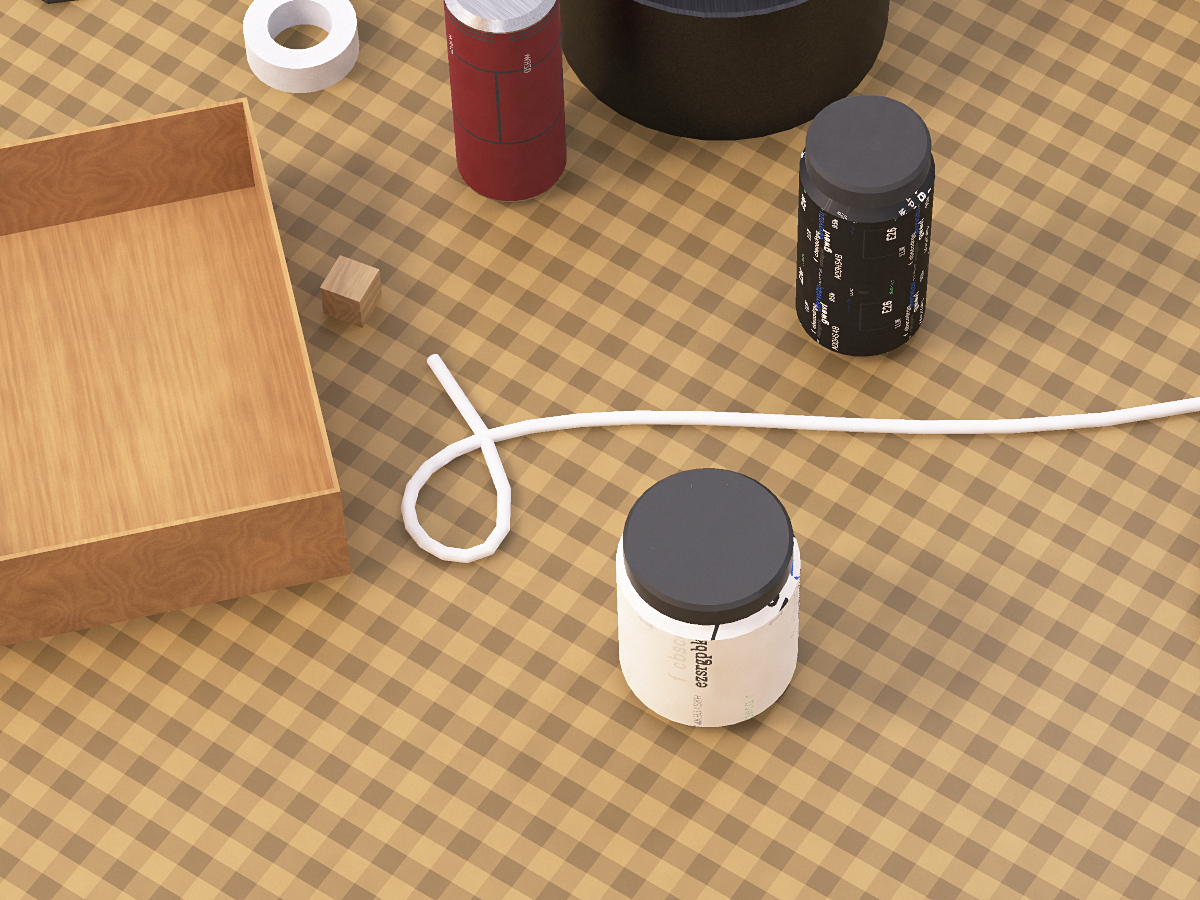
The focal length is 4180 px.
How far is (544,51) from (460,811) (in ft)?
1.170

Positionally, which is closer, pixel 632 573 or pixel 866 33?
pixel 632 573

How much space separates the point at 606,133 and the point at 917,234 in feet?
0.689

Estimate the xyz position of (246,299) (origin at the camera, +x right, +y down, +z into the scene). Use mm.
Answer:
(-167, -71, 1971)

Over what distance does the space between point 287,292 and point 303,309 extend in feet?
0.248

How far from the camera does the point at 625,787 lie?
1.822m

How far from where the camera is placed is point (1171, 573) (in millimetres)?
1878

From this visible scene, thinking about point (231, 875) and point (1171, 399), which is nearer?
point (231, 875)

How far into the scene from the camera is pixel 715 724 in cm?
183.0

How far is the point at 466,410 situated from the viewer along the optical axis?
6.329ft

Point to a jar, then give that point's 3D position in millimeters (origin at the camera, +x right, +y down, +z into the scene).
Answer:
(708,597), at (46, 62, 1760)

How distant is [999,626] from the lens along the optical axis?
1.864m

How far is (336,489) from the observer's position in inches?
72.14

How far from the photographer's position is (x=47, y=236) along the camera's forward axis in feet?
6.545

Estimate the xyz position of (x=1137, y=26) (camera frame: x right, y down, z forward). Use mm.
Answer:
(265, -208, 2057)

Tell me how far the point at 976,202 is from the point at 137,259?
1.315ft

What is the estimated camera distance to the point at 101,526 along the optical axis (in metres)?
1.901
